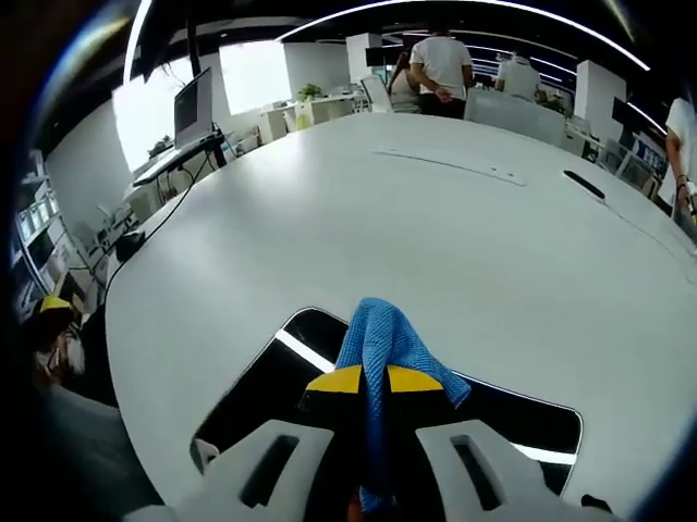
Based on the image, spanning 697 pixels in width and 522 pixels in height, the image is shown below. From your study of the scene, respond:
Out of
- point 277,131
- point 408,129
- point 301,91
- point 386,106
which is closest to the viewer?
point 408,129

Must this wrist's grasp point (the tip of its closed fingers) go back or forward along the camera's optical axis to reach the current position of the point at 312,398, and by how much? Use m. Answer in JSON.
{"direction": "back", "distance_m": 0.053}

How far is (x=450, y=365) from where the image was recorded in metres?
0.125

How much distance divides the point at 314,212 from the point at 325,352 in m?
0.183

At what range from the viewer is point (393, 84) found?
1.566 meters

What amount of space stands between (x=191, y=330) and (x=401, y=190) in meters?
0.294

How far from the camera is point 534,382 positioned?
102mm

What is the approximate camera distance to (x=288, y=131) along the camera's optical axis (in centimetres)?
395.8

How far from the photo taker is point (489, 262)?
184 mm

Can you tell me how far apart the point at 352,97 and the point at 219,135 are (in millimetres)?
3632

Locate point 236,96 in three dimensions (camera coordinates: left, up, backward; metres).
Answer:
(2.511, 3.387, -3.217)

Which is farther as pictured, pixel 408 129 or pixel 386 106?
pixel 386 106

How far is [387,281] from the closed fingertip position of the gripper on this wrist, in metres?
0.069

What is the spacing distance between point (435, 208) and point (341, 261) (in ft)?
0.433

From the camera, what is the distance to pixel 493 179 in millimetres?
306

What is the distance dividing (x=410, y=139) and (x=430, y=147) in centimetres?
8.3

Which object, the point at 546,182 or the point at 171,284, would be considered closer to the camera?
the point at 171,284

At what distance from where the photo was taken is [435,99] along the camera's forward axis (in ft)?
4.677

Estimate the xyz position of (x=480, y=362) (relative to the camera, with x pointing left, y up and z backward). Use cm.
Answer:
(-7.8, -6.6, -12.3)

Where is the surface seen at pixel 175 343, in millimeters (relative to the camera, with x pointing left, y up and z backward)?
(172, -76, -151)

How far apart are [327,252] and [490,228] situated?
17.5cm

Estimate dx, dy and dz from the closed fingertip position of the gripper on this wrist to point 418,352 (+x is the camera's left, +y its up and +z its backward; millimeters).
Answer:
(-20, 7, 17)

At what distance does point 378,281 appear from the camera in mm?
184

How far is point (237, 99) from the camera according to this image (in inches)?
128.85

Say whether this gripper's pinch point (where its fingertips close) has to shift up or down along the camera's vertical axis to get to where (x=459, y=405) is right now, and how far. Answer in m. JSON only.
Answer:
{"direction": "down", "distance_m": 0.023}

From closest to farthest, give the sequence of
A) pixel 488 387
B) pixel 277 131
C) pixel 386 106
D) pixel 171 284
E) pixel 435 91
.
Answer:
pixel 488 387
pixel 171 284
pixel 435 91
pixel 386 106
pixel 277 131

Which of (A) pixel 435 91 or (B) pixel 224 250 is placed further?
(A) pixel 435 91
